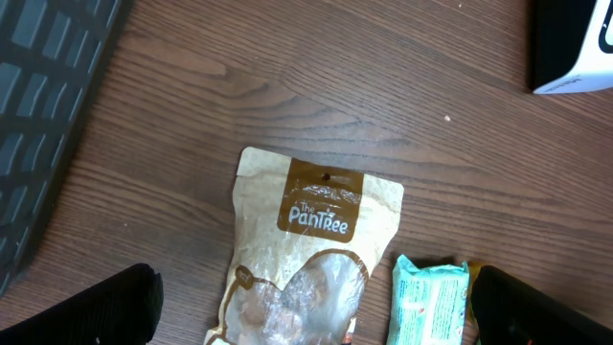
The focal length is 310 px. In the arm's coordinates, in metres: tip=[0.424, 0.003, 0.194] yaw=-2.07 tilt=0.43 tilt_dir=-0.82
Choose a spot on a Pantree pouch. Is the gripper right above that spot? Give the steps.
Pantree pouch: pixel (318, 212)
Spot straight below the gripper: (277, 202)
Error right in the image ≈ 0.035 m
Error up in the image ≈ -0.008 m
Image right, in the arm's axes = (cos(yaw), sin(yaw)) = (cos(-2.07), sin(-2.07)) = (-0.479, -0.878)
Image up, in the arm's axes = (-sin(yaw), cos(yaw)) = (0.878, -0.479)
Move = error right × image right + error up × image up = 0.035 × (-0.479, -0.878) + (-0.008) × (0.878, -0.479) = (-0.024, -0.027) m
New position = tip + move = (0.424, 0.003) + (-0.024, -0.027) = (0.400, -0.024) m
Distance to move = √((-0.024)² + (-0.027)²) = 0.036 m
Lined up (within 0.02 m)? 0.036 ≥ 0.02, so no
